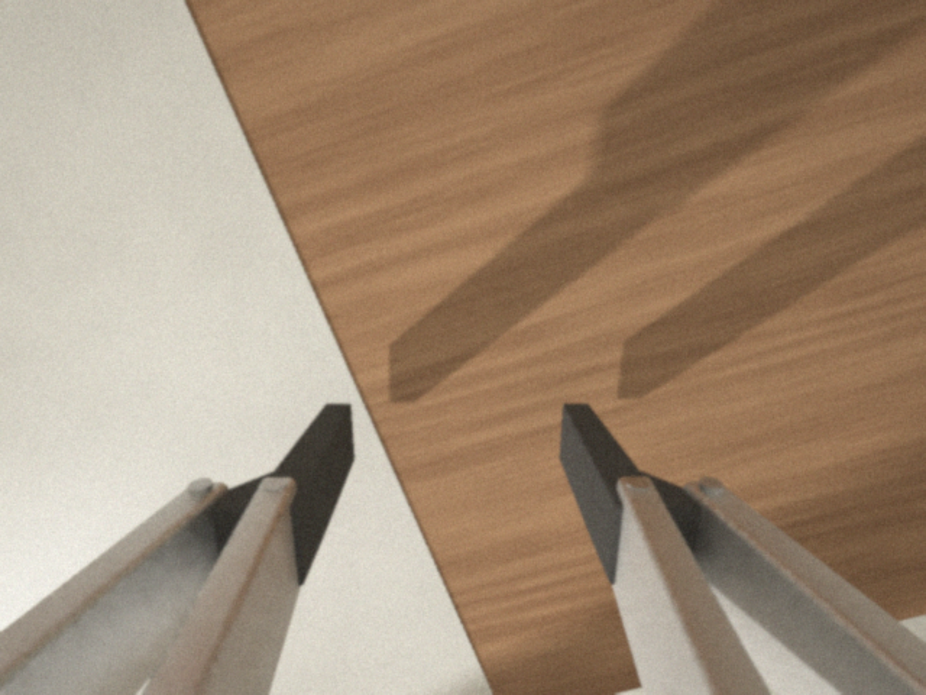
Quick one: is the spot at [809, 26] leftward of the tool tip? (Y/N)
N
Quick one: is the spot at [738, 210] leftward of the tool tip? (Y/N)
N
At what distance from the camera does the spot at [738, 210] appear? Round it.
It's 15 centimeters away.
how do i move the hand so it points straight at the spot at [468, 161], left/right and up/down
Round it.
Needs 0 centimeters to the right and 8 centimeters up to point at the spot at [468, 161].
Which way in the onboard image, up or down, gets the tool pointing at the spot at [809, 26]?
Up, in its own frame.
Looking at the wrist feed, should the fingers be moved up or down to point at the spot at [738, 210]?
The gripper should go up.
